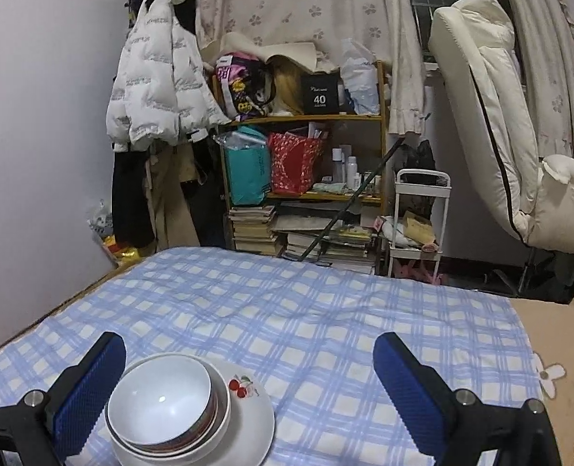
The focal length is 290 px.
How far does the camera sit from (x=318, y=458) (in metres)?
0.241

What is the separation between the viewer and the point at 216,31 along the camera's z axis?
1.198 m

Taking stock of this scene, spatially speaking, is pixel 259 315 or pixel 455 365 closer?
pixel 455 365

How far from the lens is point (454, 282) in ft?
4.138

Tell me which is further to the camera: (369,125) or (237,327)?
(369,125)

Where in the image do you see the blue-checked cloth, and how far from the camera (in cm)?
(298, 315), 47.5 cm

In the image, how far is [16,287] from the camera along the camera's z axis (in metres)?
0.826

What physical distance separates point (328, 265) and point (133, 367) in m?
1.078

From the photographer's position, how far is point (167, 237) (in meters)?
1.306

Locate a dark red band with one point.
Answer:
(193, 437)

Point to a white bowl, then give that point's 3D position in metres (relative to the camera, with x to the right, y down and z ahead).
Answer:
(160, 398), at (-0.128, 0.173, 0.250)

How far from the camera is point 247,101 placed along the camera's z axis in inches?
44.37

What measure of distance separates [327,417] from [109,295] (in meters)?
0.505

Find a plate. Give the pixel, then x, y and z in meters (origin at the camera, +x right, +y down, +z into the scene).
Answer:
[251,429], at (-0.034, 0.218, 0.273)

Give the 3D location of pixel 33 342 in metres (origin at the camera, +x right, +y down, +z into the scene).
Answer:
(-0.466, 0.202, 0.367)

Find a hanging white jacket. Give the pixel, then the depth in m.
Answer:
(155, 76), 0.869 m

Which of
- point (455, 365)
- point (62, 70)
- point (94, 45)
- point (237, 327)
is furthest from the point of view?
point (94, 45)

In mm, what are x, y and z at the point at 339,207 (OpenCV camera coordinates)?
(219, -107, 1208)

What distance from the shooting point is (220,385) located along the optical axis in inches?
9.71

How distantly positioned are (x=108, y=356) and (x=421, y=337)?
441mm

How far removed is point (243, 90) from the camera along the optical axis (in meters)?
1.094

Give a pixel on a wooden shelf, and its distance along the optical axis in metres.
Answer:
(382,90), 0.970 metres

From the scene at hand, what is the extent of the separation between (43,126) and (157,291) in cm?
105.2
